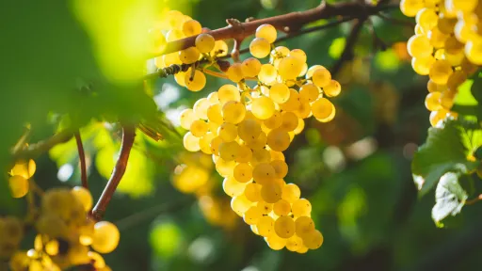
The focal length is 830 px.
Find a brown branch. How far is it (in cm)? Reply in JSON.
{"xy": [115, 173], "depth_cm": 53.9}
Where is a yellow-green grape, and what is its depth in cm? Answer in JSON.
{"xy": [105, 237], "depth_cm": 45.7}
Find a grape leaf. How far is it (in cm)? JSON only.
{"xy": [448, 198], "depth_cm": 58.2}
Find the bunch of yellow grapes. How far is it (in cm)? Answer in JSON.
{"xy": [263, 137], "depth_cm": 53.4}
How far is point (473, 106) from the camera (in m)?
0.56
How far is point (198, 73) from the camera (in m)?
0.57
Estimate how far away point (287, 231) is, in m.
0.53
